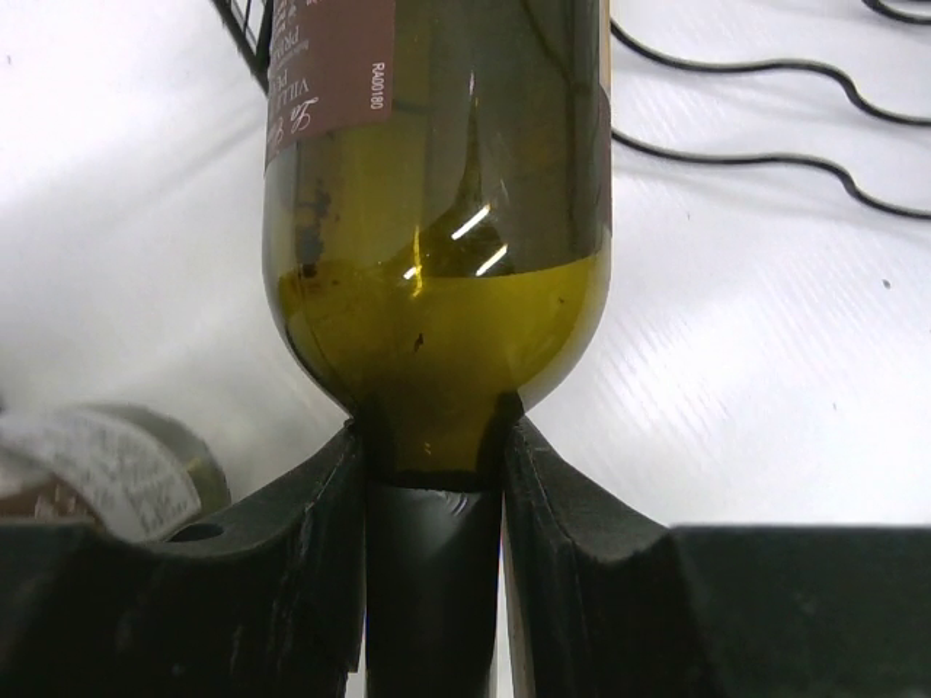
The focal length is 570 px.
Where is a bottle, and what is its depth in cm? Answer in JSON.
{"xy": [438, 151], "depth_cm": 9.5}
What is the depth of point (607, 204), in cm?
11.6
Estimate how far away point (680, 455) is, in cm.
21.1
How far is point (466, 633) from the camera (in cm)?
11.3
